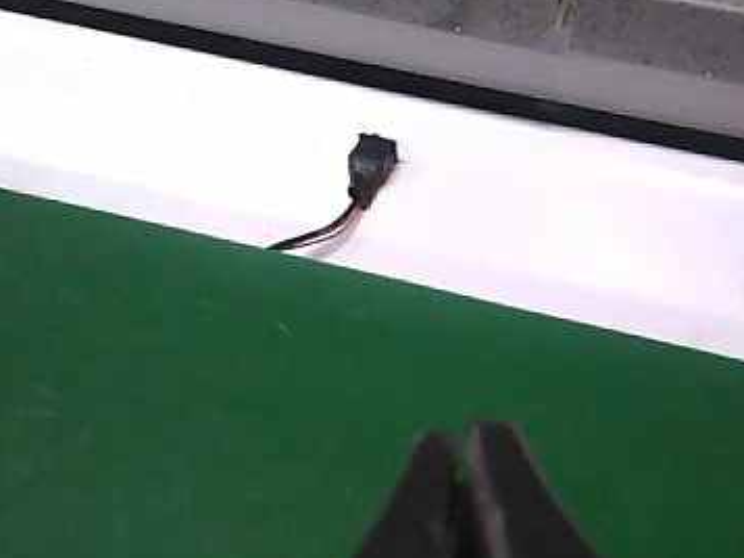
- In this image, is the green conveyor belt less than 40 cm from the tips of the fingers?
Options: Yes | No
- Yes
